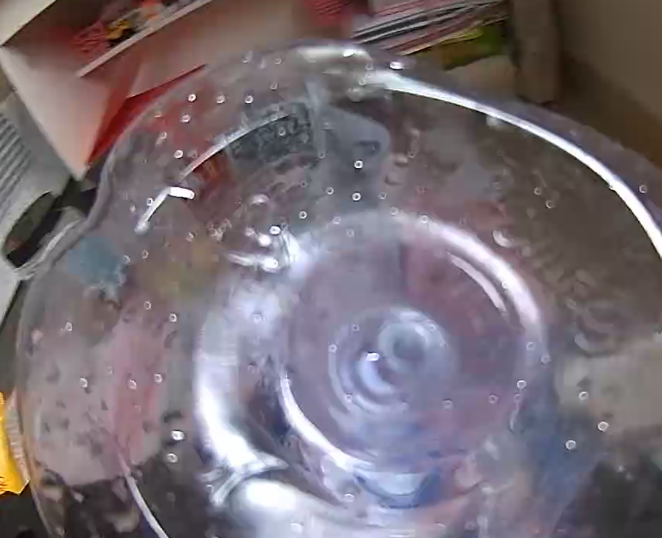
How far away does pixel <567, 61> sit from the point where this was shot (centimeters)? 85.0 cm
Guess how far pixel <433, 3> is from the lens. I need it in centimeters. 76.7 cm
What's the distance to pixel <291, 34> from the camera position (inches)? 46.0 in
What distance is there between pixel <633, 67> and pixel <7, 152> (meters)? 1.351 m
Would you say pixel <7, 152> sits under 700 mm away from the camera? no
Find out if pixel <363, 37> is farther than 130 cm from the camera no
